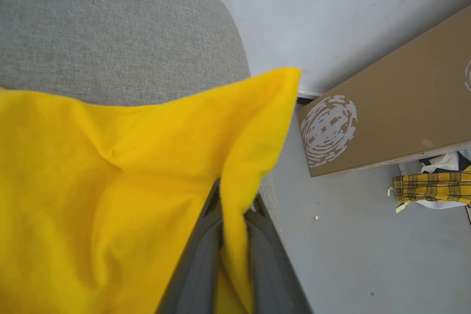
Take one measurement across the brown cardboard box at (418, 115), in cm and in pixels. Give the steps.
Actual span ~ 25.1 cm
Endpoints: (402, 46), (428, 156)
Span in pixels = sqrt((428 - 402)**2 + (156 - 46)**2) = 113 px
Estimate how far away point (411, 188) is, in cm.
99.4
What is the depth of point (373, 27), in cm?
46.7
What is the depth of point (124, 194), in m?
0.128
